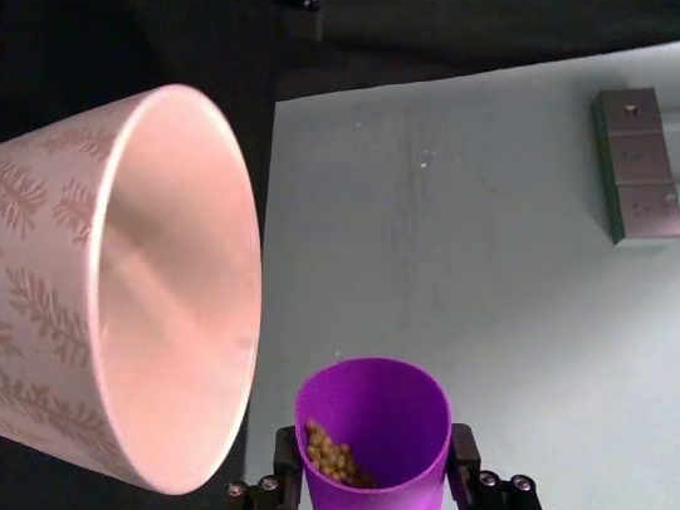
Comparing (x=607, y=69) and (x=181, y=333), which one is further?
(x=607, y=69)

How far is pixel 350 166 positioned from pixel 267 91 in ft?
1.127

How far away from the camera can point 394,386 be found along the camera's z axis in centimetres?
16.7

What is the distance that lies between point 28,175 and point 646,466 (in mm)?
790

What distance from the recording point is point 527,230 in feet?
2.585

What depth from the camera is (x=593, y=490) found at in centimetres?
65.7

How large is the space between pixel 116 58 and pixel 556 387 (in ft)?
2.248

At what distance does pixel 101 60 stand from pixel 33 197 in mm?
160

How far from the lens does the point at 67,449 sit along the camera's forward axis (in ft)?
0.419

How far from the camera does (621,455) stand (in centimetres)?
66.6

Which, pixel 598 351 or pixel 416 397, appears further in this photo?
pixel 598 351

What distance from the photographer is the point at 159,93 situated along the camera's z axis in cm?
13.8

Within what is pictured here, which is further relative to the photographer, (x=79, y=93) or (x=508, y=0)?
(x=508, y=0)

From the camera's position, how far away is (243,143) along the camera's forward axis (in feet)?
1.483

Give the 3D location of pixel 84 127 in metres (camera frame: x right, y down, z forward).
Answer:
(-0.066, -0.033, 0.129)

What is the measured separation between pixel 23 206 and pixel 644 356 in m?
0.797

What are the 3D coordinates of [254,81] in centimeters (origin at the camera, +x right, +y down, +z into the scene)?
(-8.4, -17.2, 49.1)

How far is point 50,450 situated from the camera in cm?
13.5

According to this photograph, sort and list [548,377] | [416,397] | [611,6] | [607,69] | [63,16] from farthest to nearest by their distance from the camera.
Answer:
[607,69], [611,6], [548,377], [63,16], [416,397]

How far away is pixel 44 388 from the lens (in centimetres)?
11.5

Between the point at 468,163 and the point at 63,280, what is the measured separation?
2.613 feet

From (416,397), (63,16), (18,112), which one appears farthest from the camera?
(63,16)

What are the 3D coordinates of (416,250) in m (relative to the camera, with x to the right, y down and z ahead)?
(0.123, -0.007, 0.798)
